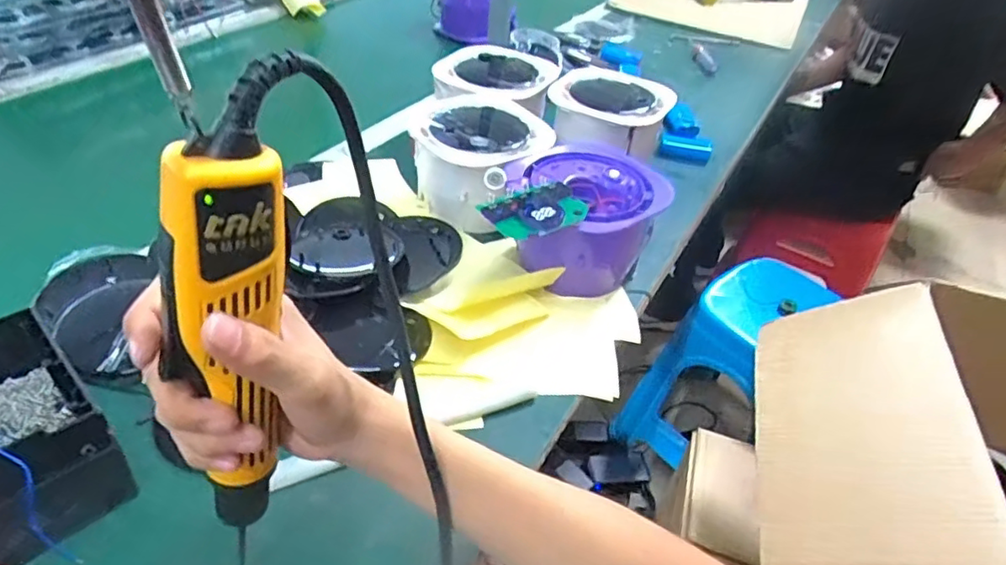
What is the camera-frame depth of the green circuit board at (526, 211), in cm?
51.9
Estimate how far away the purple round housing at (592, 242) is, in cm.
59.6
